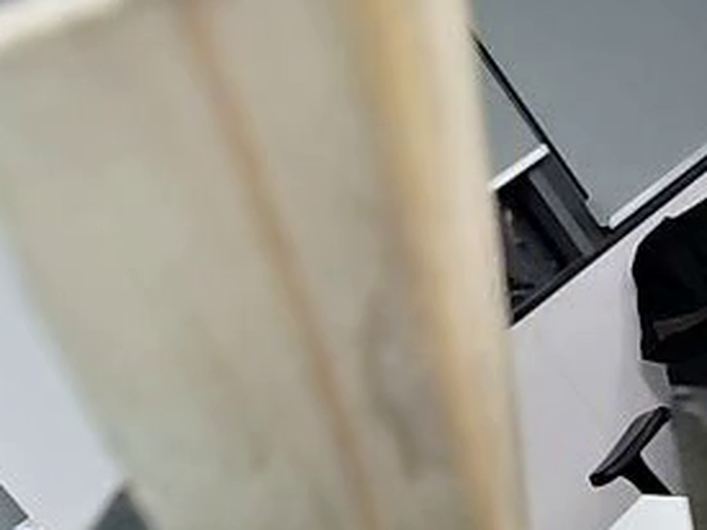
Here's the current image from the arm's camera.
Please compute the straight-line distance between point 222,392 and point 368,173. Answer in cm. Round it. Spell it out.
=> two centimetres
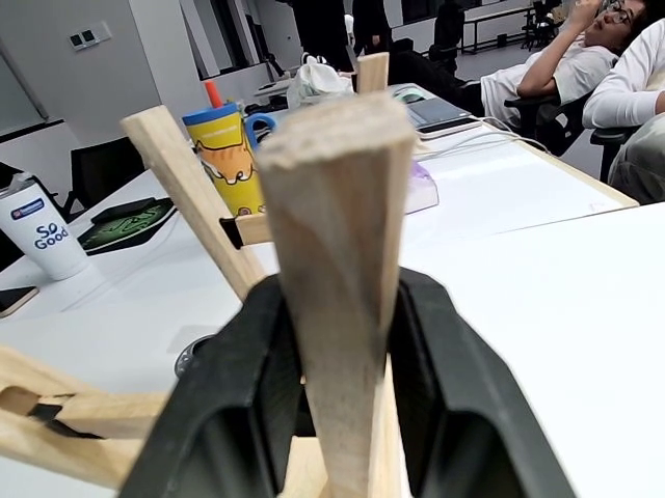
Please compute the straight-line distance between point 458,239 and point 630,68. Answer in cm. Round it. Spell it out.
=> ninety-eight centimetres
